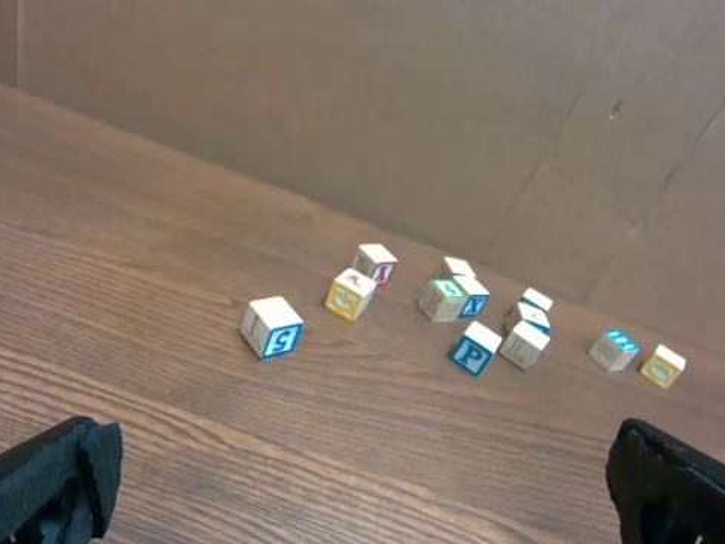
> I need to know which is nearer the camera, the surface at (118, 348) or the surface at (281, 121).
The surface at (118, 348)
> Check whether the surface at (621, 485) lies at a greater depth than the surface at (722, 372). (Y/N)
N
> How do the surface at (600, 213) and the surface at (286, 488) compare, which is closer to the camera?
The surface at (286, 488)
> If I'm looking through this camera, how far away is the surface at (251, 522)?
249 millimeters
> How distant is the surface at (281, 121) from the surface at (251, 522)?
467 millimeters
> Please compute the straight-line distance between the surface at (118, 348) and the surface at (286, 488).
140 millimeters
